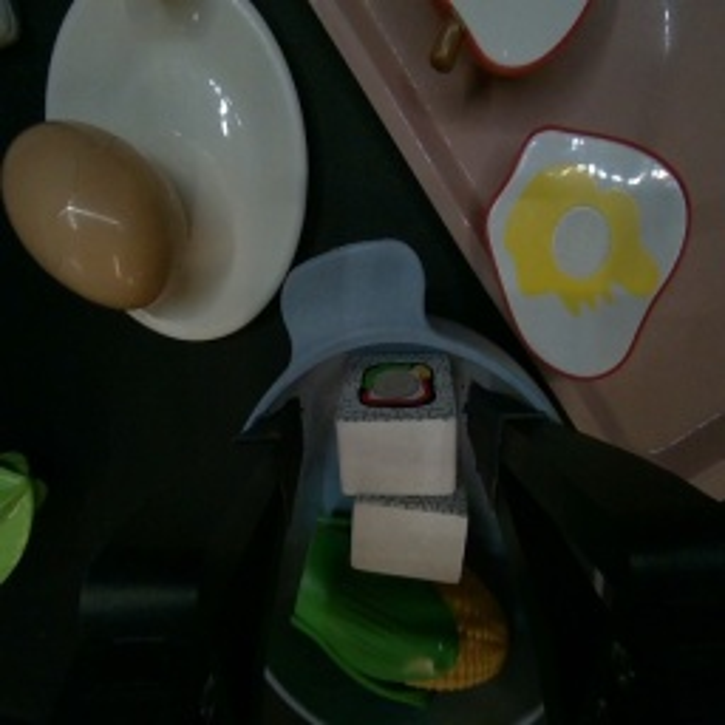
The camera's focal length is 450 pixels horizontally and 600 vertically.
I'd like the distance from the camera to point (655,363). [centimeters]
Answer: about 17.1 cm
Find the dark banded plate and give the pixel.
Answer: I can't find the dark banded plate in this picture.
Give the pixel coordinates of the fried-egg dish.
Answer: (596,230)
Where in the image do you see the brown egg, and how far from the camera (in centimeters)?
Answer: (83,213), 14.8 cm
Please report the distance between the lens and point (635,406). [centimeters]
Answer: about 17.6 cm
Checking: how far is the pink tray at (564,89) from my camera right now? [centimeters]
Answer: about 15.1 cm
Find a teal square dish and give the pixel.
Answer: This photo doesn't show any teal square dish.
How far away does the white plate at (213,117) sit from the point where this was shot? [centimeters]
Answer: about 17.1 cm
